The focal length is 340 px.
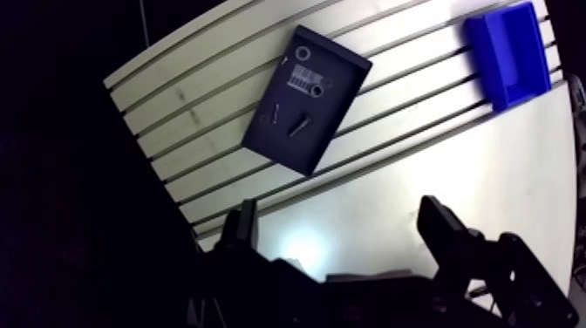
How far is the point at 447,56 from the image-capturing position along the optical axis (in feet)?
1.586

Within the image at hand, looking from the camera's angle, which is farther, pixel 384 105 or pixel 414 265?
pixel 414 265

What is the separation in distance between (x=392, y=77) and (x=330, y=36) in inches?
4.74

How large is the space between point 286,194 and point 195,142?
0.603ft

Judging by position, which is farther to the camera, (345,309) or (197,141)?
(197,141)

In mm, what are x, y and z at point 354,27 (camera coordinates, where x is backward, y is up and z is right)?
(-481, 218, 116)

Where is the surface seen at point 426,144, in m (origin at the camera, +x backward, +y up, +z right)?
(-0.533, 0.039, 0.250)

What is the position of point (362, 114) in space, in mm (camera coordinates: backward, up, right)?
(-527, 85, 132)

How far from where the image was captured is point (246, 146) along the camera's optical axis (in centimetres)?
54.9

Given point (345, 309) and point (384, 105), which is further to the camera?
point (384, 105)

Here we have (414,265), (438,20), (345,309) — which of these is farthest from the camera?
(414,265)

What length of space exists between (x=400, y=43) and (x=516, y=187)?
0.366 metres

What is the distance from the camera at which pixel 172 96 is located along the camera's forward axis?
53.9cm

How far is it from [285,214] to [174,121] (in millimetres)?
254

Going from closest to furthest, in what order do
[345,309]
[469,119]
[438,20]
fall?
[345,309]
[438,20]
[469,119]

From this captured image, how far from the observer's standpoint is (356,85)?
1.636ft

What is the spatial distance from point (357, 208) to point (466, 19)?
14.93 inches

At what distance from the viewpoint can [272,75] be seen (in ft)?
1.588

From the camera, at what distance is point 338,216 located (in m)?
0.588

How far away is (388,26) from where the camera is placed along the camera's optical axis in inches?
18.45

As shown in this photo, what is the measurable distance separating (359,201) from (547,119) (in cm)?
40.8

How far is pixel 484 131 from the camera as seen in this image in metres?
0.504

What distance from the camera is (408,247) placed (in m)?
0.603
